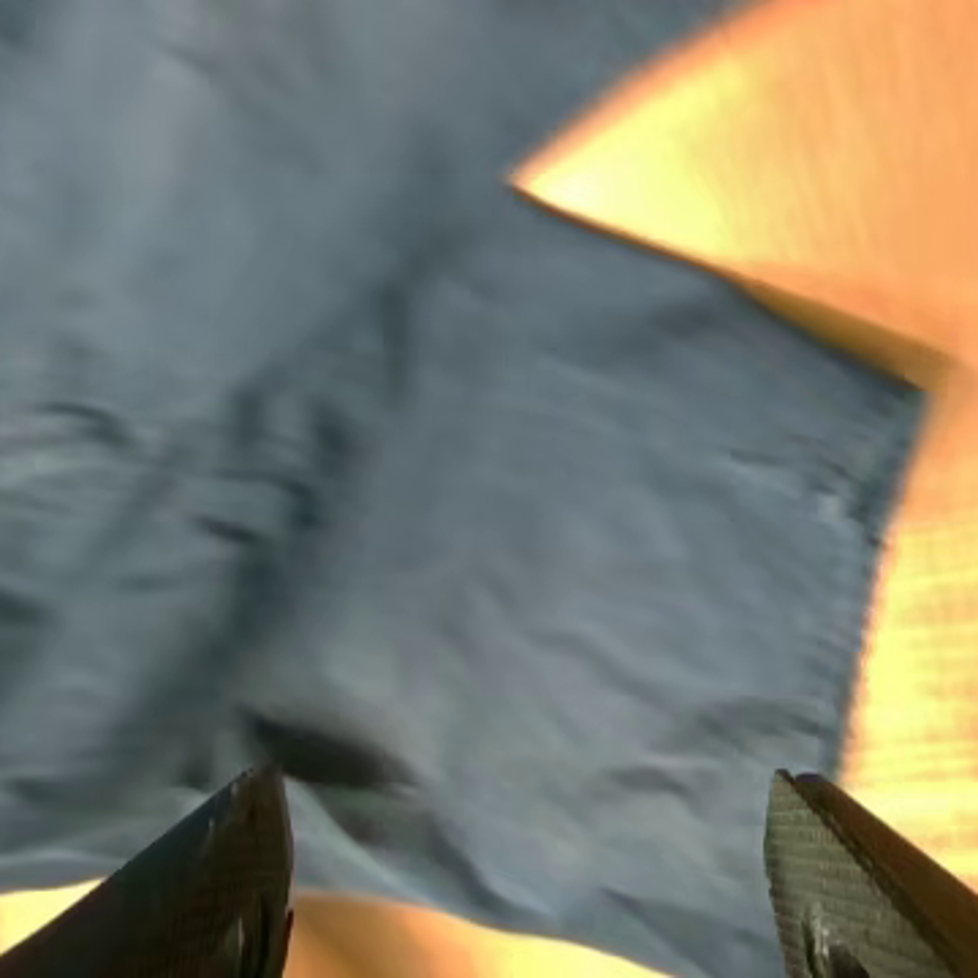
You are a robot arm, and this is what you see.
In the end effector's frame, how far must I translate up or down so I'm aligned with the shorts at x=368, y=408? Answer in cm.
down by 4.1
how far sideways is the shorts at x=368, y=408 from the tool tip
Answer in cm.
left by 7.0
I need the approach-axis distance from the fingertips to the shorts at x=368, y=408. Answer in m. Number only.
0.244
